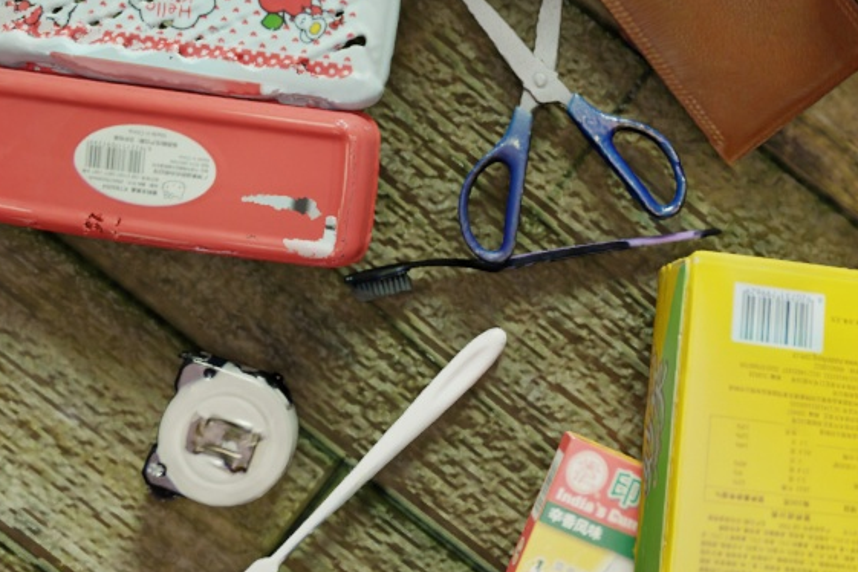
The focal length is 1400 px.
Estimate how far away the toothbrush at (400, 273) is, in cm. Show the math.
Edges: (356, 292), (716, 228)
Real span across the line of sight ~ 18.1 cm
Span in the image = sqrt((716 - 356)**2 + (292 - 228)**2) = 366 px
Distance from the camera = focal length * real span / span in the image = 1400 * 18.1 / 366 = 69.2 cm
